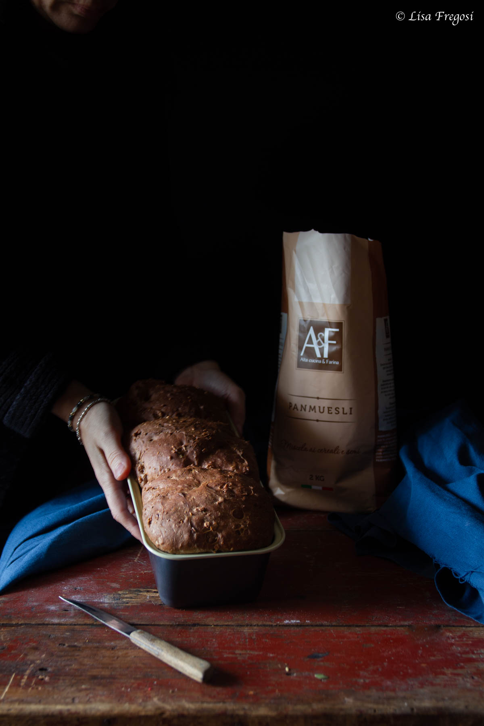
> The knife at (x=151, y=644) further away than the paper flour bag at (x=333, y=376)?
no
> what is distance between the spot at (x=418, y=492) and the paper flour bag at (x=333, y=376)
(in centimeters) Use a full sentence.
From the spot at (x=418, y=492) to the paper flour bag at (x=333, y=376) it is 15.9 cm.
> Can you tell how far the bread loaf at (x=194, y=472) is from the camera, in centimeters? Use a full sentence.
Seen from the camera, the bread loaf at (x=194, y=472) lies at a depth of 69.9 cm.
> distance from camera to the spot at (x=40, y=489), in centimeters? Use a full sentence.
The depth of the spot at (x=40, y=489) is 88.5 cm.
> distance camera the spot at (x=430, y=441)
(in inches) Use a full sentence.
Seen from the camera, the spot at (x=430, y=441) lies at a depth of 34.7 in.
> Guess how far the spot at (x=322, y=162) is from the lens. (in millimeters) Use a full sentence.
From the viewpoint of this photo, the spot at (x=322, y=162) is 998 mm away.
